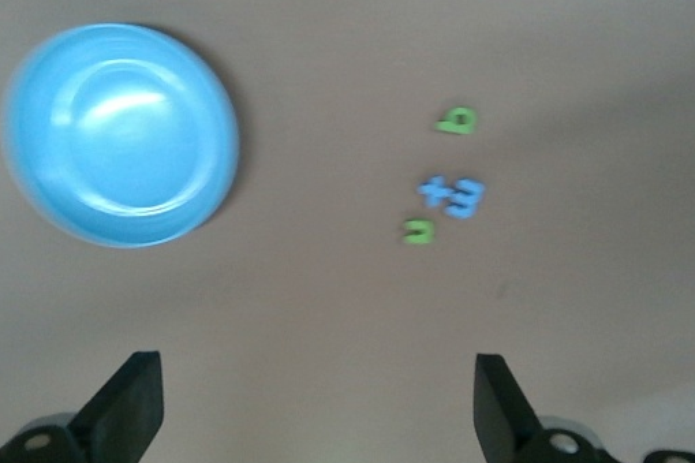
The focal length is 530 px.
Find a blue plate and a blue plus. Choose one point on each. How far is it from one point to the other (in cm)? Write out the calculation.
Blue plate: pixel (120, 129), depth ≈ 48.2 cm
Blue plus: pixel (436, 190), depth ≈ 50.4 cm
Gap in the image plane ≈ 29.7 cm
Depth gap = 50.4 - 48.2 = 2.2 cm
Distance = sqrt(gap in the image plane^2 + depth gap^2) = sqrt(29.7^2 + 2.2^2) = 29.8 cm
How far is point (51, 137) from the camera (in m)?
0.48
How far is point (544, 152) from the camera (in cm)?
50.5
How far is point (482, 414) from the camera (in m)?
0.14
